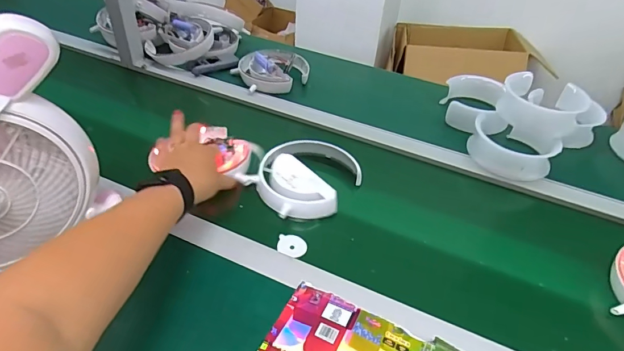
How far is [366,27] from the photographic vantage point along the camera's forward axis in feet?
5.835

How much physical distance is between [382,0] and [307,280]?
1.519 meters

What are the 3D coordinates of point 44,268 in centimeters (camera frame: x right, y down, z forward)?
(-19.7, 6.9, 29.7)

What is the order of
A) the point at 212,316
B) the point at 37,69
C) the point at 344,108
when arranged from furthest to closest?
1. the point at 344,108
2. the point at 212,316
3. the point at 37,69

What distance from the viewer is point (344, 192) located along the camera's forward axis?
65.7 centimetres

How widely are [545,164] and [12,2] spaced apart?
1474mm

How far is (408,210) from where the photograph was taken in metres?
0.648

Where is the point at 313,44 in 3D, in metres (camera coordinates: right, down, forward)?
(0.007, -0.619, 1.907)

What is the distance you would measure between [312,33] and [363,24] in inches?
9.67

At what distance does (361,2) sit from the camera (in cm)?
175.0

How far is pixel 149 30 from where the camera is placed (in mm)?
900

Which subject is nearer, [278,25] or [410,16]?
[410,16]

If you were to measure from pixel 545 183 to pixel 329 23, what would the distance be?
139.7 centimetres

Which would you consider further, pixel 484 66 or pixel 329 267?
pixel 484 66

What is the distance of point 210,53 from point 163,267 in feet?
1.790

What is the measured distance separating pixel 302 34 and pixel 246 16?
0.359 metres

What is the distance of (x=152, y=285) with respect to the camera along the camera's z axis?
0.491 meters

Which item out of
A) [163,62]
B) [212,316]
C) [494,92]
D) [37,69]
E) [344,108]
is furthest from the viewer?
[344,108]

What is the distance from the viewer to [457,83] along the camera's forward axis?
0.817 m

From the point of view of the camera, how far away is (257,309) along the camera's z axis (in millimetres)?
467

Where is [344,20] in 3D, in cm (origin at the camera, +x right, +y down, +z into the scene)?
(14.4, -69.6, 181.2)

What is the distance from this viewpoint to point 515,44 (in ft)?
6.007

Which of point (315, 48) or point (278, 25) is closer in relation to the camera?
point (315, 48)
